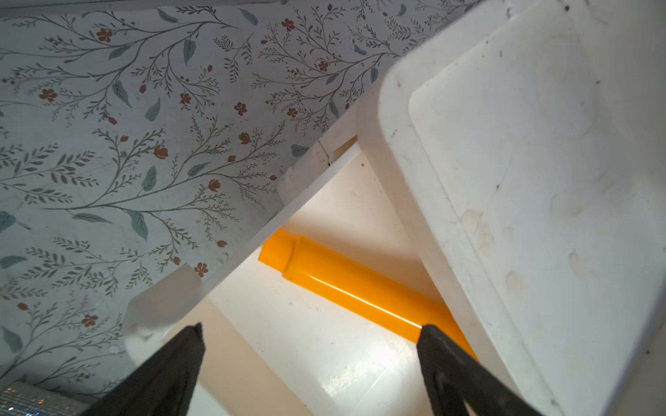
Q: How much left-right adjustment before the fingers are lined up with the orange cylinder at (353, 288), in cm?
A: 2.5 cm right
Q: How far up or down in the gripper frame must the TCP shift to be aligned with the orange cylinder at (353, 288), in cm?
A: 3.3 cm down
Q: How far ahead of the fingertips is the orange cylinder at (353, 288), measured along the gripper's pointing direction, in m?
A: 0.058 m
